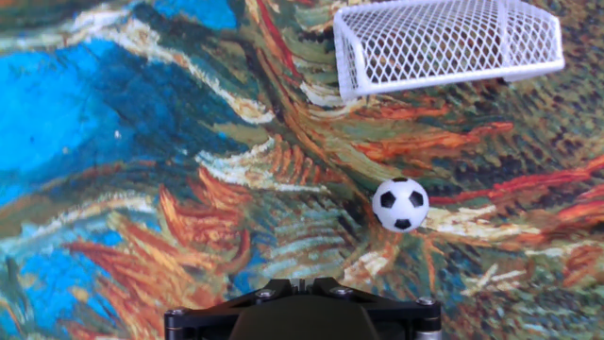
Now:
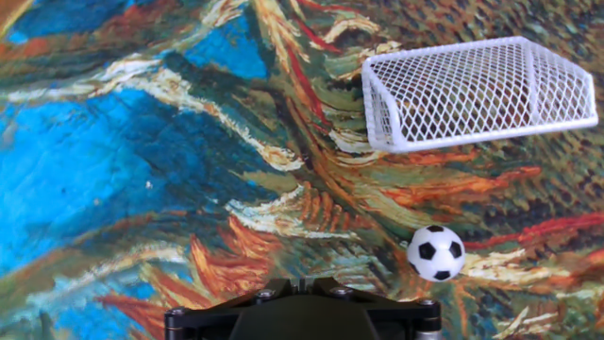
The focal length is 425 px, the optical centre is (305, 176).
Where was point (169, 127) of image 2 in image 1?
[138, 78]
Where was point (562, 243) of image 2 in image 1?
[533, 200]
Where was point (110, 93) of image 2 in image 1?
[79, 44]
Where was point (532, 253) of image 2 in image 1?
[503, 210]
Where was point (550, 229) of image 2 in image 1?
[521, 186]
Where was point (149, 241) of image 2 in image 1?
[118, 190]
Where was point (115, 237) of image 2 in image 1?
[84, 187]
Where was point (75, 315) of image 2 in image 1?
[42, 262]
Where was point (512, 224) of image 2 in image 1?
[483, 180]
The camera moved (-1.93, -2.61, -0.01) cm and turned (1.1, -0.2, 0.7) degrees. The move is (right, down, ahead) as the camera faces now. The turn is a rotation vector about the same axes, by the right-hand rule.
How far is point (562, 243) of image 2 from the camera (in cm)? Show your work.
In image 1: (533, 200)
Lens distortion: small
With the camera's turn undone = (533, 200) rotated by (-1.1, 0.2, -0.7) degrees = (536, 205)
Shift in y = 205 - 243 = -38 px
Pixels from centre = 205 - 176 = 29 px
Depth = (focal length * move down - pixels from centre * move ahead) / shift = (425 * (-2.61) - 29 * (-0.01)) / (-38) = (-1109.25 - (-0.29)) / (-38) = -1108.96 / (-38) = 29.2 cm
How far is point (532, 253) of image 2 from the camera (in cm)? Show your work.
In image 1: (503, 210)
Lens distortion: small
With the camera's turn undone = (503, 210) rotated by (-1.1, 0.2, -0.7) degrees = (506, 216)
Shift in y = 216 - 253 = -37 px
Pixels from centre = 216 - 176 = 40 px
Depth = (focal length * move down - pixels from centre * move ahead) / shift = (425 * (-2.61) - 40 * (-0.01)) / (-37) = (-1109.25 - (-0.4)) / (-37) = -1108.85 / (-37) = 30.0 cm
